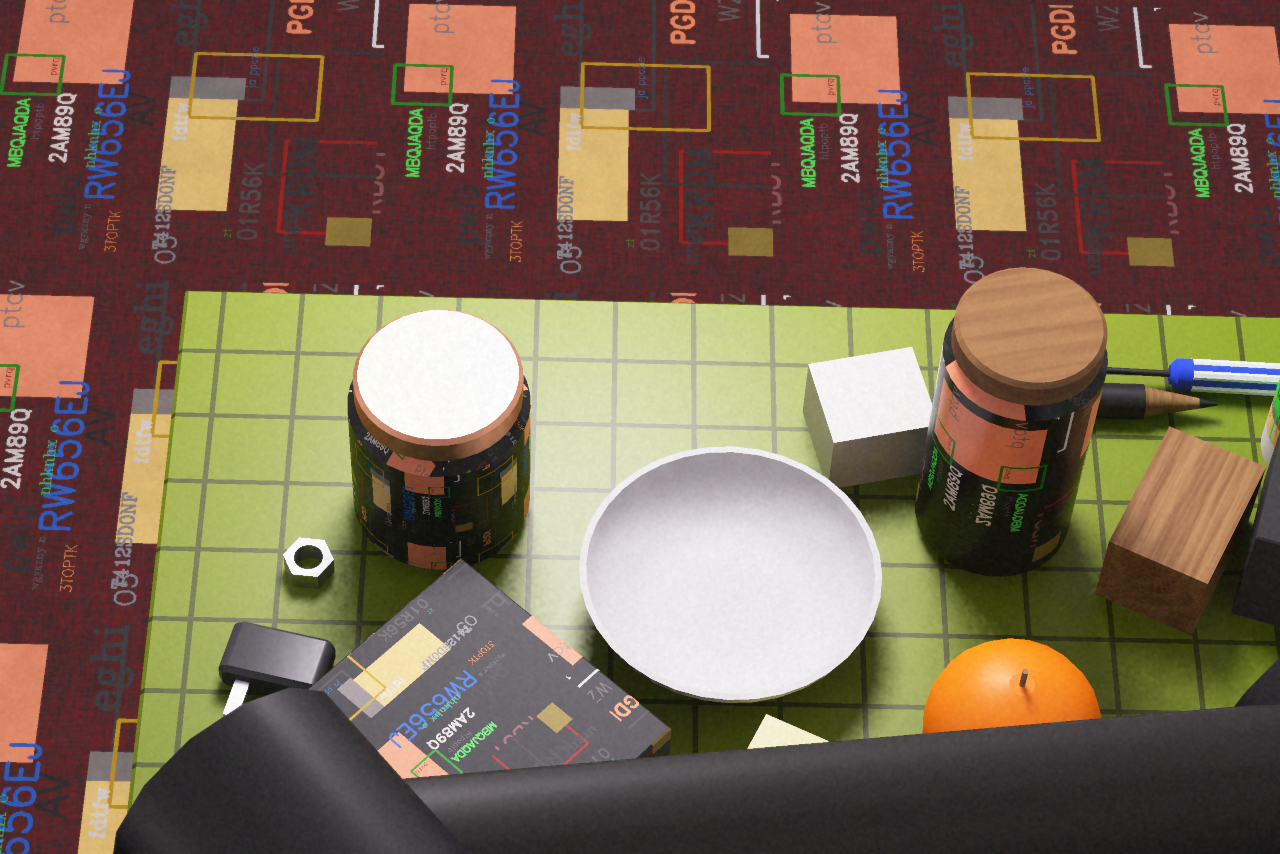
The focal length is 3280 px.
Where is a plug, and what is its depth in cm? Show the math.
Position in the image: (271, 661)
Endpoints: (219, 673), (323, 639)
Size in pixels = √((323 − 219)² + (673 − 639)²) = 109 px
Actual size ≈ 4.6 cm
Distance from the camera = focal length × actual size ÷ size in pixels = 3280 × 4.6 ÷ 109 = 138.4 cm
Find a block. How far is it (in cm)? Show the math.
Position in the image: (867, 416)
Endpoints: (858, 356), (879, 480)
Size in pixels = √((879 − 858)² + (480 − 356)²) = 126 px
Actual size ≈ 5.6 cm
Distance from the camera = focal length × actual size ÷ size in pixels = 3280 × 5.6 ÷ 126 = 145.8 cm
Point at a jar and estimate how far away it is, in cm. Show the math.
Position in the image: (439, 439)
Endpoints: (432, 310), (450, 566)
Size in pixels = √((450 − 432)² + (566 − 310)²) = 257 px
Actual size ≈ 11.4 cm
Distance from the camera = focal length × actual size ÷ size in pixels = 3280 × 11.4 ÷ 257 = 145.5 cm
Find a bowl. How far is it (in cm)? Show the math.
Position in the image: (730, 574)
Endpoints: (580, 575), (881, 575)
Size in pixels = 881 − 580 = 301 px
Actual size ≈ 12.9 cm
Distance from the camera = focal length × actual size ÷ size in pixels = 3280 × 12.9 ÷ 301 = 140.6 cm
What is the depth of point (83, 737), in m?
2.228
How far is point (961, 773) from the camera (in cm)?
91.0
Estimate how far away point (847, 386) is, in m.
1.460
